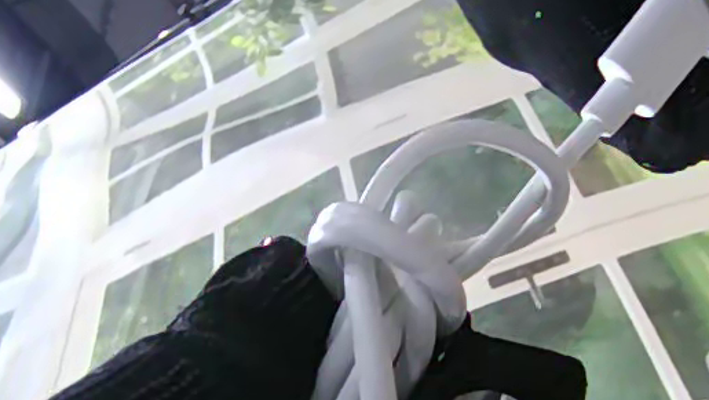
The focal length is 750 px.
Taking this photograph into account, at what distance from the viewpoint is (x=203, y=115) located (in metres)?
0.983

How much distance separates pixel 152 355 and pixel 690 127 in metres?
0.109

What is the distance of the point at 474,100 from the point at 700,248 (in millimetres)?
296

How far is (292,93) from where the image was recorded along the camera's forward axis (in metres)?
0.932

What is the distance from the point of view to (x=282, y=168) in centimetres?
83.1

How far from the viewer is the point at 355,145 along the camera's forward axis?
2.649ft

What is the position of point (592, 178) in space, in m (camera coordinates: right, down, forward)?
(0.206, -0.017, 0.642)

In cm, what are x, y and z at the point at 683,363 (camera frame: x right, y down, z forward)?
(22.9, 11.3, 49.9)

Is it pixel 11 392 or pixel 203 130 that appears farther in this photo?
pixel 203 130

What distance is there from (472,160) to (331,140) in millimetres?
184

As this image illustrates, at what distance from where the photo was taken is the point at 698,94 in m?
0.139

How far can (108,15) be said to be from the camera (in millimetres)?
3153

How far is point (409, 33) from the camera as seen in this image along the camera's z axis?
91.3 cm

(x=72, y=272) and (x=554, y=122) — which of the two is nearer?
(x=554, y=122)

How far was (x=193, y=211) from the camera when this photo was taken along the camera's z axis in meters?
0.848

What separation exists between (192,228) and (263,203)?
0.285ft

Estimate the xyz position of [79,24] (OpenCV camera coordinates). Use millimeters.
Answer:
(-1050, -660, 3067)

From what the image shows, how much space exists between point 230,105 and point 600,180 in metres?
0.502

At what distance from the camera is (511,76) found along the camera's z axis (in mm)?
783
